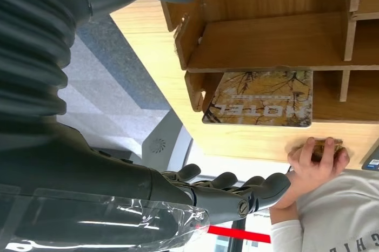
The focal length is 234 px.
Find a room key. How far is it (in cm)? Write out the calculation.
Location: (260, 98)
Opposite edges: (212, 98), (312, 98)
Size in the image = 312 − 212 = 100 px
Physical size ≈ 5.5 cm
Distance from the camera = focal length × physical size / size in the image = 234 × 5.5 / 100 = 12.9 cm
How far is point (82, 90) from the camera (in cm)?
213.0
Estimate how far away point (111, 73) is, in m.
1.830
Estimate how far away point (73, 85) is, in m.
2.081
